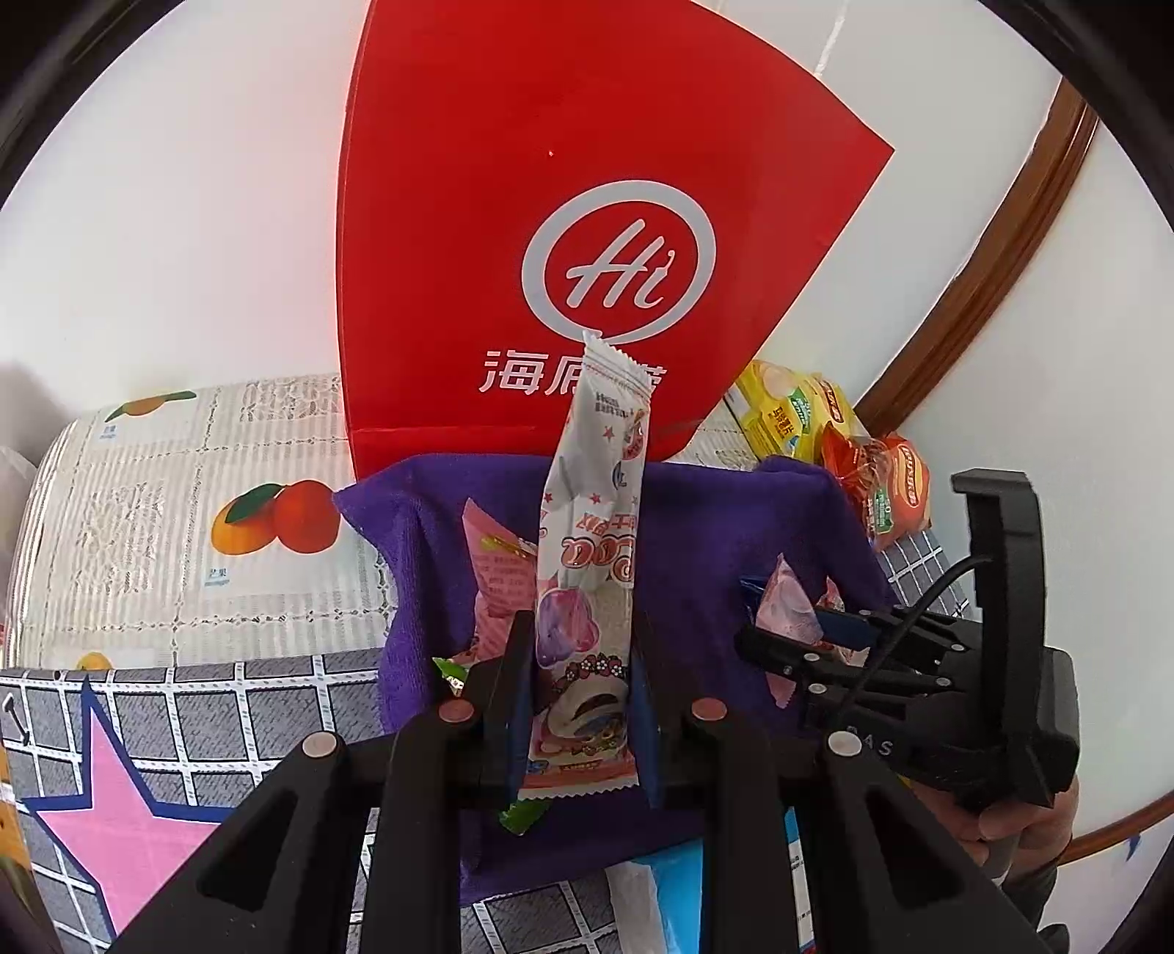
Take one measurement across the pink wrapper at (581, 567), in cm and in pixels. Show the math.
Actual size ~ 2.1 cm
Opposite edges: (538, 565), (633, 571)
Size in pixels = sqrt((633 - 538)**2 + (571 - 565)**2) = 95 px
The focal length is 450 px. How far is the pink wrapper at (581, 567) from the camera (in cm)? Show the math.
Distance from the camera = focal length * actual size / size in pixels = 450 * 2.1 / 95 = 9.9 cm
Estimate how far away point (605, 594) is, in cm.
9.8
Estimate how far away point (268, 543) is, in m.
0.20
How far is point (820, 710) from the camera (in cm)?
13.6
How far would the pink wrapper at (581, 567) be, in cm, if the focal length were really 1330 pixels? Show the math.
Distance from the camera = focal length * actual size / size in pixels = 1330 * 2.1 / 95 = 29.4 cm
